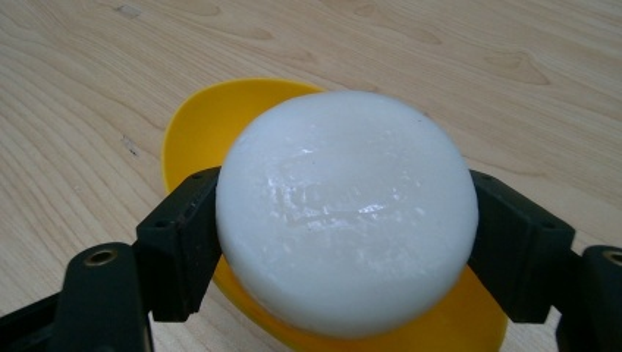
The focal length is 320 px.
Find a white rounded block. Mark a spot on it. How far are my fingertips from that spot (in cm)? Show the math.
Where the fingertips would meet: pixel (335, 194), depth ≈ 11.2 cm
White rounded block: pixel (346, 201), depth ≈ 7.3 cm
Forward = object depth - fingertip depth = 7.3 - 11.2 = -3.9 cm
Right of the fingertips ≈ -0.1 cm
Down from the fingertips ≈ -0.1 cm
Straight-line distance = √(forward² + right² + down²) = √((-3.9)² + (-0.1)² + (-0.1)²) = 3.9 cm
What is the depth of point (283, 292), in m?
0.07
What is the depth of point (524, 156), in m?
0.17
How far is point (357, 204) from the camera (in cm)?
7.2
